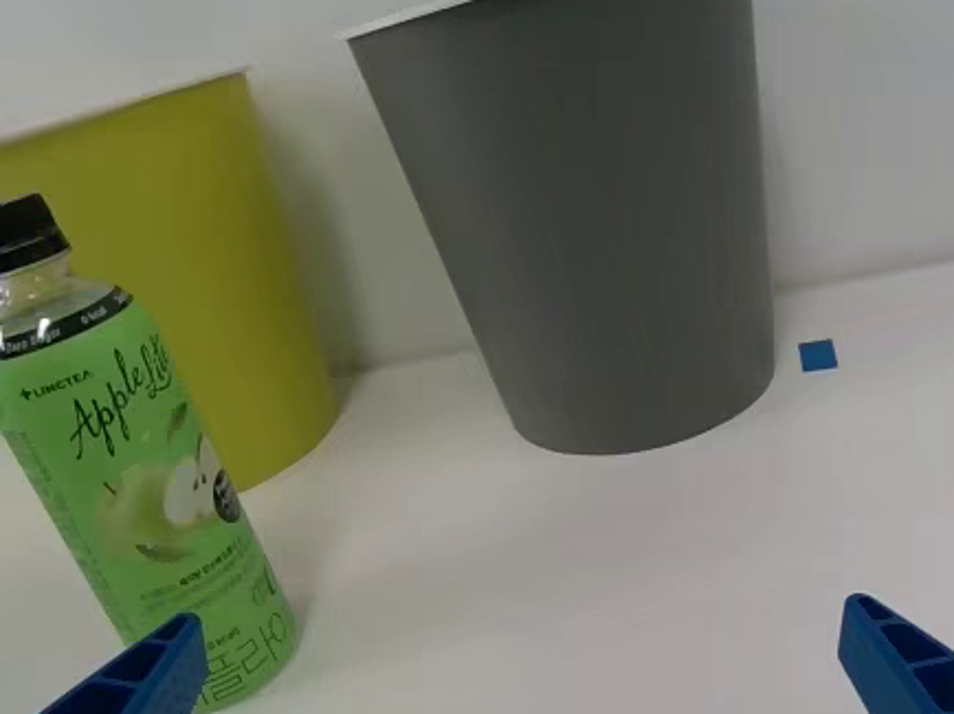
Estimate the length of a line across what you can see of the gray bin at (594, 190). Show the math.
True size ~ 16.3 cm
Edges: (443, 258), (759, 165)
Size in the image = sqrt((759 - 443)**2 + (258 - 165)**2) = 329 px
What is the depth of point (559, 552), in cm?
38.5
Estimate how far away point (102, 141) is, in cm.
42.8
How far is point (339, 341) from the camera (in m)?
0.657
